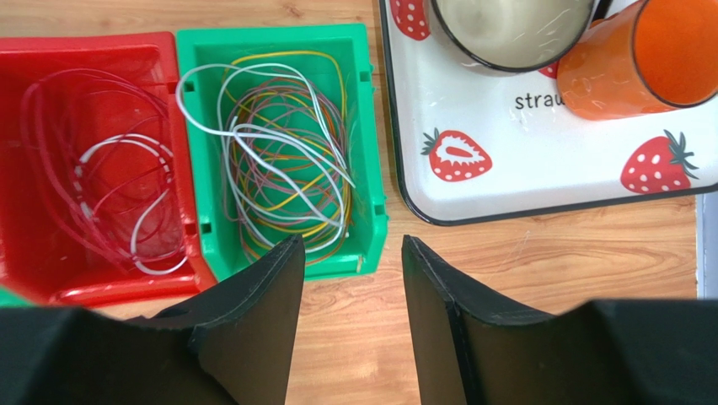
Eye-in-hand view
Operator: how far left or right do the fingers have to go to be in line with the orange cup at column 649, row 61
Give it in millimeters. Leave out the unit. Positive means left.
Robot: -249
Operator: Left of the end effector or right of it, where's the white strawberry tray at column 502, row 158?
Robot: right
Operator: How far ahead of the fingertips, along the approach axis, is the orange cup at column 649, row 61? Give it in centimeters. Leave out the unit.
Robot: 20.2
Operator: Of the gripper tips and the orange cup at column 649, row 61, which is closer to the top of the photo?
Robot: the orange cup at column 649, row 61
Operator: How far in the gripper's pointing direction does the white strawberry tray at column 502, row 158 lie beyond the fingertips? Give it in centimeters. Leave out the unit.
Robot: 16.3
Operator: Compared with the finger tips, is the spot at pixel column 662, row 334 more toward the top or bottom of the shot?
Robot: bottom
